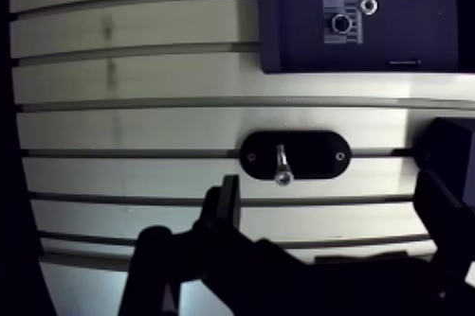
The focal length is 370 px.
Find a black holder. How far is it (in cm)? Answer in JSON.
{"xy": [313, 152], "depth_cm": 33.2}
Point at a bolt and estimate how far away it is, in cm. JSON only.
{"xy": [283, 164], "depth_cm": 30.2}
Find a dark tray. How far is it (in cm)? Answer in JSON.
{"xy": [433, 35], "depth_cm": 31.4}
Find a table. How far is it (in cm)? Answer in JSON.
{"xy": [131, 83], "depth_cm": 32.4}
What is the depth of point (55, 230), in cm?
36.0
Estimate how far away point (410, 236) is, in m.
0.376
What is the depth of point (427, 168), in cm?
34.2
